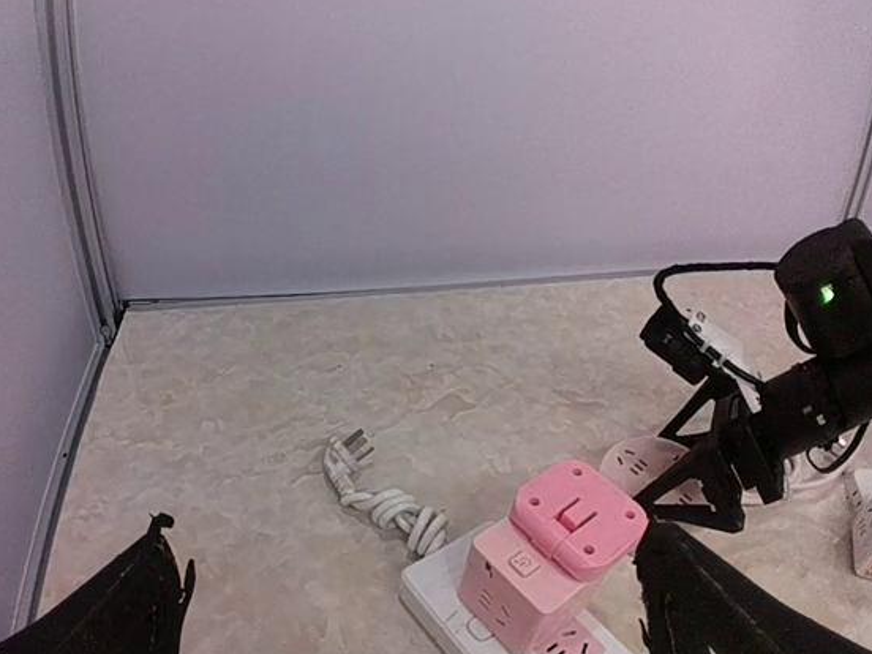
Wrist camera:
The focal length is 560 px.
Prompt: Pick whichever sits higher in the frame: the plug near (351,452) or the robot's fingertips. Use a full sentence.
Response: In the frame, the plug near (351,452) appears higher than the robot's fingertips.

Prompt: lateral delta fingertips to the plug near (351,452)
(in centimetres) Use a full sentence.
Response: The left-right offset of the plug near (351,452) with respect to the end effector is 3.9 centimetres to the left.

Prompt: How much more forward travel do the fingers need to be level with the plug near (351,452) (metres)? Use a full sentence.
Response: The approach-axis offset between the TCP and the plug near (351,452) is 0.261 metres.

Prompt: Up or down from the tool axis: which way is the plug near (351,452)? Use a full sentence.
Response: To aim directly at the plug near (351,452), the end effector must shift, in its own frame, down.

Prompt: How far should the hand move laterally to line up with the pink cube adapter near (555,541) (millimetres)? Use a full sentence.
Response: To line the gripper up with the pink cube adapter near (555,541), it needs to move 76 millimetres to the right.

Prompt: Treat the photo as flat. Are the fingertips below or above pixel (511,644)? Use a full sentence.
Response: The fingertips appear above pixel (511,644) in the photo.

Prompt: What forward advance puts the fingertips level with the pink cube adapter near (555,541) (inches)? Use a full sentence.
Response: Measured along the approach axis, the fingertips are short of the pink cube adapter near (555,541) by 4.3 inches.

